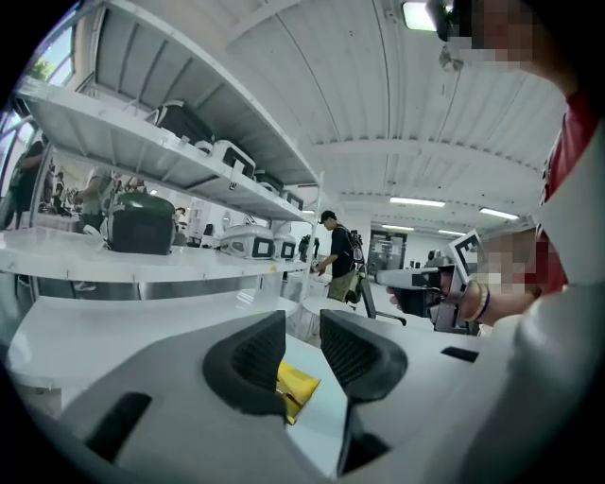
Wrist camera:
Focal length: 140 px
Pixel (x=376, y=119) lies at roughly 1386 mm from the camera.
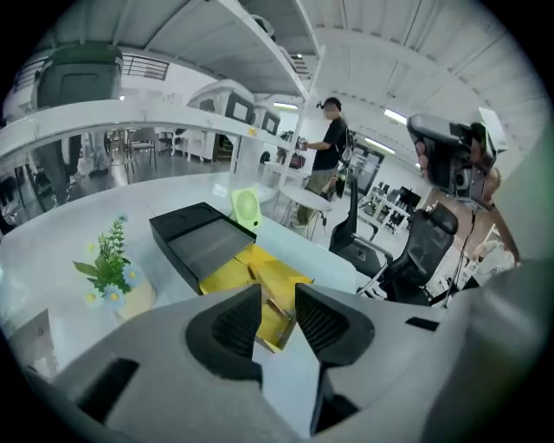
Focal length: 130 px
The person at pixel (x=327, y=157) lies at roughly 1407 mm from the camera.
